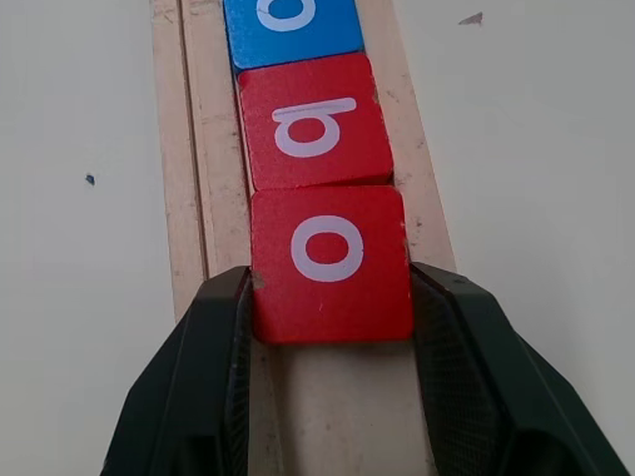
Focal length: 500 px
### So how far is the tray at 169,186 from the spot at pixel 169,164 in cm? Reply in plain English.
0.5cm or so.

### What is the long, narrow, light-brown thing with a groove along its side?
A wooden tray or rack

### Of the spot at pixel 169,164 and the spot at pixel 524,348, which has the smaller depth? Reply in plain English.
The spot at pixel 524,348 is nearer the lens.

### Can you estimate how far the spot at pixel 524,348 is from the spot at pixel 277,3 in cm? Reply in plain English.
My estimate is 8.9cm.

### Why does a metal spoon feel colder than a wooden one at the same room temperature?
Metal conducts heat away from your hand faster than wood does.

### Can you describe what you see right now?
My two dark gripper fingers are around a red block with a white ring-shaped letter on it, at the end of a row of lettered red and blue blocks in a narrow wooden holder on a white surface.

